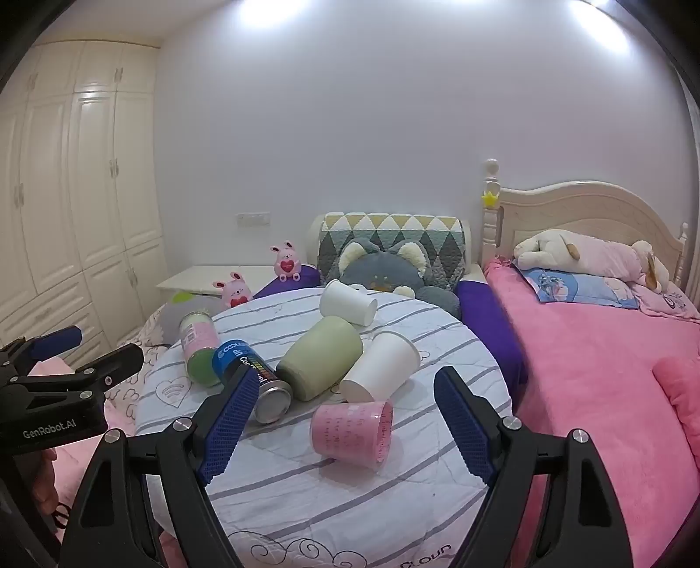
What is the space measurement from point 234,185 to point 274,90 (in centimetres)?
62.1

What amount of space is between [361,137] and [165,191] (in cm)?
148.9

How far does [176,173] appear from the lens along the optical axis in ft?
4.856

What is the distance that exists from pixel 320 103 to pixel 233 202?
77.4 centimetres

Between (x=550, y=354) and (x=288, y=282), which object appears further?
(x=288, y=282)

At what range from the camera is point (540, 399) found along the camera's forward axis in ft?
1.533

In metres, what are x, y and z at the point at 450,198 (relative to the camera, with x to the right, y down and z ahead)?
(0.500, -0.478, 1.155)

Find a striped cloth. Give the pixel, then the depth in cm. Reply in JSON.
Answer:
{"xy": [333, 494], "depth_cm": 20.0}

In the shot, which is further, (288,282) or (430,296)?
(288,282)

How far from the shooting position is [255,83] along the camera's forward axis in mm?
1099

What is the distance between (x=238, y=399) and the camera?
94 millimetres

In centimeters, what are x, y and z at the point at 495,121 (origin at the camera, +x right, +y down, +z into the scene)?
(70.3, -83.2, 91.2)

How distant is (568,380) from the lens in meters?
0.460

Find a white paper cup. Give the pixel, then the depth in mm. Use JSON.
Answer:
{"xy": [379, 367], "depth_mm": 294}

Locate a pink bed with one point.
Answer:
(603, 372)

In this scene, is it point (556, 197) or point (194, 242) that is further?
point (194, 242)

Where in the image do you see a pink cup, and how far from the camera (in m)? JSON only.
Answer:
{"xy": [352, 433], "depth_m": 0.215}

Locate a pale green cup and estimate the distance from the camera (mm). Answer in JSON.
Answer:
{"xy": [321, 362], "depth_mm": 314}

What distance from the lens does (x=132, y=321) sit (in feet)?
5.050

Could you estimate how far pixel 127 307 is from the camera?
148.9 cm

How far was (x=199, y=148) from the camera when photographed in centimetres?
136.0

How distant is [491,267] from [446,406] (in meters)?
1.225
